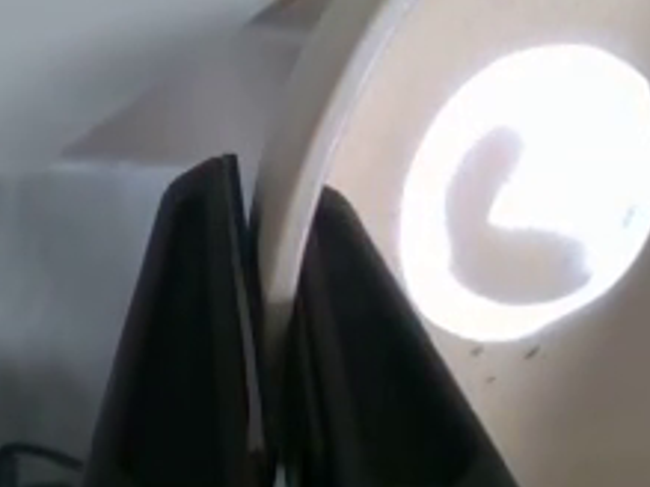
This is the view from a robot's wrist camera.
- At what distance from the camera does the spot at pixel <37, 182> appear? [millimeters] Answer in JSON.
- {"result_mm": 864}
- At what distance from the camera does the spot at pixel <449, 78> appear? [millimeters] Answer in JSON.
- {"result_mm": 157}
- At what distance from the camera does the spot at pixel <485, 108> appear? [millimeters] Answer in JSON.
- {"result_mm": 165}
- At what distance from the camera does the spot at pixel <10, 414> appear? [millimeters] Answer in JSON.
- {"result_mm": 821}
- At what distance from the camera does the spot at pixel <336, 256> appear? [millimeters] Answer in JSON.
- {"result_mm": 106}
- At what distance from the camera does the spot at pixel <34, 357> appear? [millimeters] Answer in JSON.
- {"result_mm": 839}
